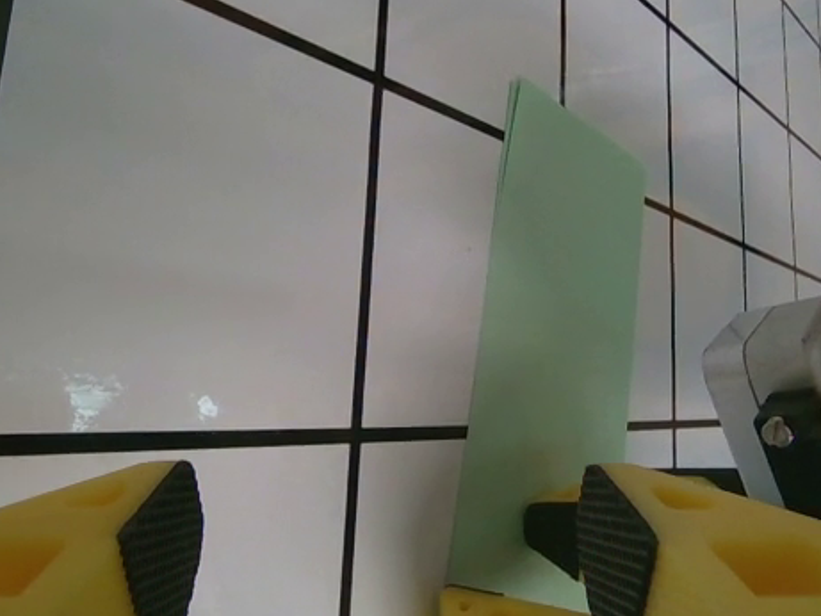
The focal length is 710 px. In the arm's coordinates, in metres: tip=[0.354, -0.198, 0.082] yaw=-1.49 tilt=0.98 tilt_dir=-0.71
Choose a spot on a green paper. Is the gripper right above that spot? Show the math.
Green paper: at (558, 314)
Where the gripper would land: (131, 445)
Error right in the image ≈ 0.163 m
Error up in the image ≈ 0.033 m
Image right, in the arm's axes = (cos(yaw), sin(yaw)) = (cos(-1.49), sin(-1.49)) = (0.081, -0.997)
Image up, in the arm's axes = (-sin(yaw), cos(yaw)) = (0.997, 0.081)
Move = error right × image right + error up × image up = 0.163 × (0.081, -0.997) + 0.033 × (0.997, 0.081) = (0.046, -0.160) m
Target = tip + move = (0.354, -0.198) + (0.046, -0.160) = (0.400, -0.358) m
Distance to move = √(0.046² + (-0.160)²) = 0.166 m
Lined up (within 0.02 m)? 0.166 ≥ 0.02, so no
